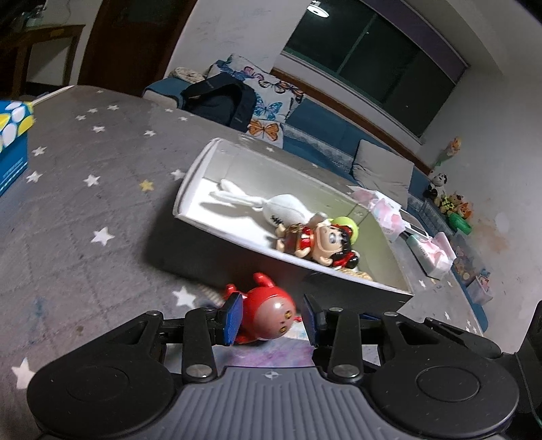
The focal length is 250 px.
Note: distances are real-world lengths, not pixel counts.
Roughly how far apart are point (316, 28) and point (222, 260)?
2.718m

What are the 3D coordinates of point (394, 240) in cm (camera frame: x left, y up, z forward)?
(-27.7, -0.5, 53.1)

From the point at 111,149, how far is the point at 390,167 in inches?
82.88

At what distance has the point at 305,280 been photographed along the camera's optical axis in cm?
22.8

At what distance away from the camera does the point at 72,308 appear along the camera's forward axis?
15.2 cm

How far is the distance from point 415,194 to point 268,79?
176.8cm

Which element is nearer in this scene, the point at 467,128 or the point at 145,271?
the point at 145,271

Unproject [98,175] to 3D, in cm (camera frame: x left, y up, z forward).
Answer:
(22.9, 8.3, 26.5)

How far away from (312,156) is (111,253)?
1.739 m

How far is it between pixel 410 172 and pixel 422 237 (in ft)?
5.777

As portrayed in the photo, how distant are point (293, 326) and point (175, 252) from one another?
5.55 inches

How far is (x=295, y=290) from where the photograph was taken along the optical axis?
0.238 metres

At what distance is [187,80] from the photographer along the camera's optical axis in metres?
1.204

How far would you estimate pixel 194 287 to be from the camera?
0.760 feet

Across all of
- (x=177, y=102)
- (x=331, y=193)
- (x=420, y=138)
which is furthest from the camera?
(x=420, y=138)

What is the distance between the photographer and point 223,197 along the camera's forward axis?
303mm

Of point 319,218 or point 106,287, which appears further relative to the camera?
point 319,218

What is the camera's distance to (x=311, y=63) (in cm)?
207.5

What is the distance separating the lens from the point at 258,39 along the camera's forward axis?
146.9 cm

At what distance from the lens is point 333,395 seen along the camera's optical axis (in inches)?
2.01

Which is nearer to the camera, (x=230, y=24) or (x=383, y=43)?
(x=230, y=24)

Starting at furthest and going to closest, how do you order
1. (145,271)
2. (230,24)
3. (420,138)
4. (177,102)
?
(420,138)
(230,24)
(177,102)
(145,271)

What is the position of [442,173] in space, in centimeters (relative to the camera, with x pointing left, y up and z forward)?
(-184.0, 70.5, 222.0)
